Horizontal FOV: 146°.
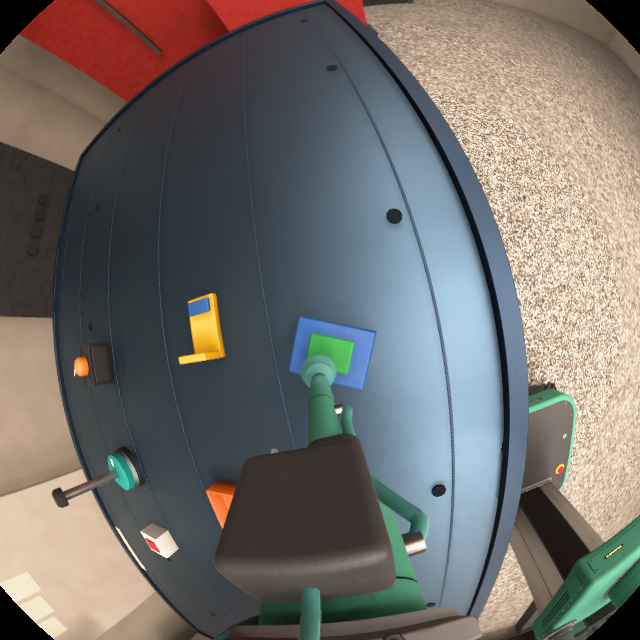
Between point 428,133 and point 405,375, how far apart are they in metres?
0.326

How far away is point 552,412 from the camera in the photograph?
1.983 feet

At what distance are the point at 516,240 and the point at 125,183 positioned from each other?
4.849 ft

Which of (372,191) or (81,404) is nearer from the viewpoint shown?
(372,191)

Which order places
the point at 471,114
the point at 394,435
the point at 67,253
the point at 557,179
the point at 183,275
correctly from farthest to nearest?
1. the point at 471,114
2. the point at 557,179
3. the point at 67,253
4. the point at 183,275
5. the point at 394,435

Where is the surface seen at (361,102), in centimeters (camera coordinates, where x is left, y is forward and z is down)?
(-6.5, 28.4, -34.0)

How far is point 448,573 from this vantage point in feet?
0.745

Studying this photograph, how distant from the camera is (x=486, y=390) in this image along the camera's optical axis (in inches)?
9.49

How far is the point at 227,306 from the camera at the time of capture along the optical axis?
1.075 ft

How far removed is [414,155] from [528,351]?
107.8 centimetres

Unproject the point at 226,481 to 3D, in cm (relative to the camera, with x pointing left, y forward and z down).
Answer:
(15.2, 32.8, 26.2)

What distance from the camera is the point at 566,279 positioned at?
0.796 m

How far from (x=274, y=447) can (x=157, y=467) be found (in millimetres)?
308

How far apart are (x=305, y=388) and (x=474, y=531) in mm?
347

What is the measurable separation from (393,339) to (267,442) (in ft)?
0.706

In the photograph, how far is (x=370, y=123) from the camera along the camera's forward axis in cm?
28.1

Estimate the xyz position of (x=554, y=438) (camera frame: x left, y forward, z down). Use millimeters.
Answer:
(-915, 591, 463)

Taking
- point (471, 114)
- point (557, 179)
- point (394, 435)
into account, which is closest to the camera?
point (394, 435)

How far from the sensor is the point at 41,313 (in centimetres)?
120.7

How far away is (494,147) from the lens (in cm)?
88.4

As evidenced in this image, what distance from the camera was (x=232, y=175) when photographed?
1.100 ft

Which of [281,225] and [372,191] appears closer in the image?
[372,191]

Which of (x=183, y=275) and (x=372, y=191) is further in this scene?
(x=183, y=275)
